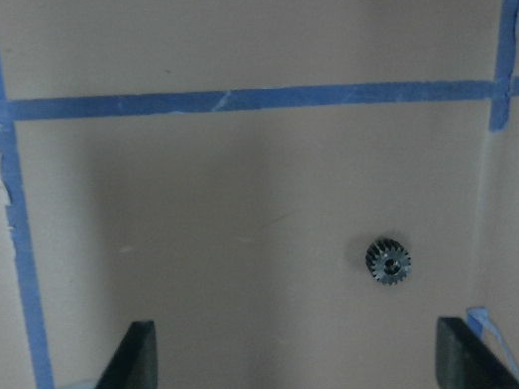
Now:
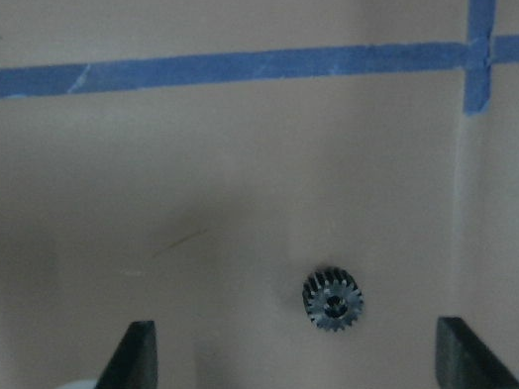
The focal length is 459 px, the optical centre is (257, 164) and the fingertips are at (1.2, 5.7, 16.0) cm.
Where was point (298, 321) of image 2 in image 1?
[362, 278]
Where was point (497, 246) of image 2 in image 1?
[508, 227]
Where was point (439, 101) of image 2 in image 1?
[472, 121]
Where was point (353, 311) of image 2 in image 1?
[404, 270]
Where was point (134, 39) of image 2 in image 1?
[262, 75]
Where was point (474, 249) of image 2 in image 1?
[492, 228]
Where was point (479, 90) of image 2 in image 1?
[501, 114]
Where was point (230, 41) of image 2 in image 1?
[328, 77]
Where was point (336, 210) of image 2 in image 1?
[393, 197]
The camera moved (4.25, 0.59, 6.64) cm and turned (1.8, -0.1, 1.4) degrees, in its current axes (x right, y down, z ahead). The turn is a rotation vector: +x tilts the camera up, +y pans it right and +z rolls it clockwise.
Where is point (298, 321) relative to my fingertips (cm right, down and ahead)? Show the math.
Match in image 1: (362, 278)
Lens distortion: small
Without the rotation = (362, 278) rotated by (-1.8, 0.1, -1.4) degrees = (367, 291)
Parallax in x = 367 - 298 = 69 px
Pixels from centre = 367 - 257 = 110 px
Depth = (focal length * move right - pixels from centre * move ahead) / parallax = (459 * 4.25 - 110 * 6.64) / 69 = (1950.75 - 730.4) / 69 = 1220.35 / 69 = 17.7 cm
Right of the camera = (x - centre x) * depth / focal length = (298 - 257) * 17.7 / 459 = 1.6 cm
Down from the camera = (y - centre y) * depth / focal length = (321 - 164) * 17.7 / 459 = 6.1 cm
Offset = (right, down, depth) - fingertips = (1.6, 6.1, 17.7) - (1.2, 5.7, 16.0) = (0.4, 0.4, 1.7) cm
Between the fingers? no
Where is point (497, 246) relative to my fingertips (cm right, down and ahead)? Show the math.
Match in image 1: (508, 227)
Lens distortion: small
Without the rotation = (508, 227) rotated by (-1.8, 0.1, -1.4) degrees = (512, 236)
Parallax in x = 512 - 497 = 15 px
Pixels from centre = 512 - 257 = 255 px
Depth = (focal length * move right - pixels from centre * move ahead) / parallax = (459 * 4.25 - 255 * 6.64) / 15 = (1950.75 - 1693.2) / 15 = 257.55 / 15 = 17.2 cm
Right of the camera = (x - centre x) * depth / focal length = (497 - 257) * 17.2 / 459 = 9.0 cm
Down from the camera = (y - centre y) * depth / focal length = (246 - 164) * 17.2 / 459 = 3.1 cm
Offset = (right, down, depth) - fingertips = (9.0, 3.1, 17.2) - (1.2, 5.7, 16.0) = (7.8, -2.6, 1.2) cm
Between the fingers? no
